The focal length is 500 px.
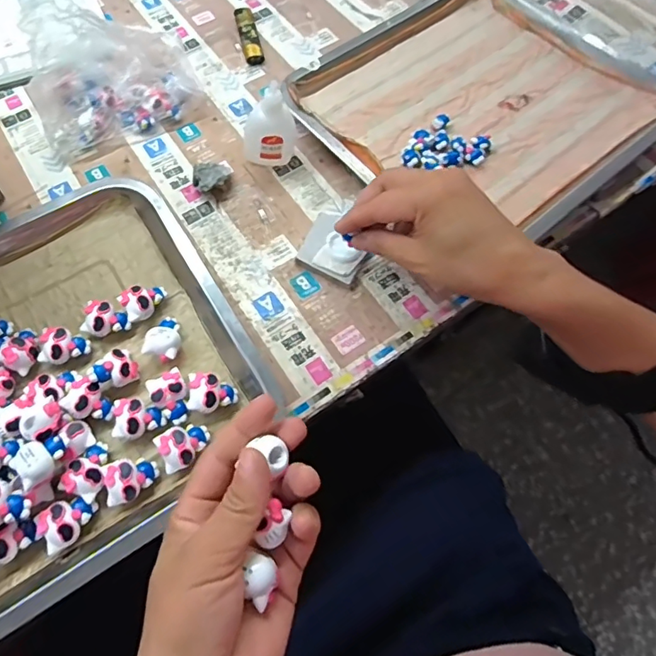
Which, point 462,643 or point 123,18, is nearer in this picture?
point 462,643

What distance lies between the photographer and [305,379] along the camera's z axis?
1.258ft

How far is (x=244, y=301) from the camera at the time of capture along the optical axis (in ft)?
1.300

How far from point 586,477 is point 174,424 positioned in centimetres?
98.7

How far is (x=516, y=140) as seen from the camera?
49.4cm

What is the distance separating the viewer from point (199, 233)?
409 mm

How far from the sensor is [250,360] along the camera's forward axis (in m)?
0.361

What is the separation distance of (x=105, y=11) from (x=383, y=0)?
1.034 ft

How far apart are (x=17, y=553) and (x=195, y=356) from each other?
0.162 meters

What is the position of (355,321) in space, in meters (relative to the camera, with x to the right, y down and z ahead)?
(0.017, -0.009, 0.408)

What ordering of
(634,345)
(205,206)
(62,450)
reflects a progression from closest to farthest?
(62,450) → (634,345) → (205,206)

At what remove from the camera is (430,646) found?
0.426m

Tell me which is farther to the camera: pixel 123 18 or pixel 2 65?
pixel 123 18

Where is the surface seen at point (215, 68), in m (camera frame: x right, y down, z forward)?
(-0.117, -0.270, 0.473)

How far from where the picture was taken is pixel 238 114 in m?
0.460

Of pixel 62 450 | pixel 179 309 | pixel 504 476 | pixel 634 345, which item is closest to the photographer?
pixel 62 450

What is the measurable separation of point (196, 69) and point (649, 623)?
1154 millimetres

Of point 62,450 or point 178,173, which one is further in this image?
point 178,173

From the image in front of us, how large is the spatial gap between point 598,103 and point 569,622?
0.461m

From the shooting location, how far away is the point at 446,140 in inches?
18.44

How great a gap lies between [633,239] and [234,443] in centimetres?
133.9

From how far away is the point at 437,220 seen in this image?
1.060ft

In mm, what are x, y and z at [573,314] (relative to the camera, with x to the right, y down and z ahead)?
(142, -13, 337)
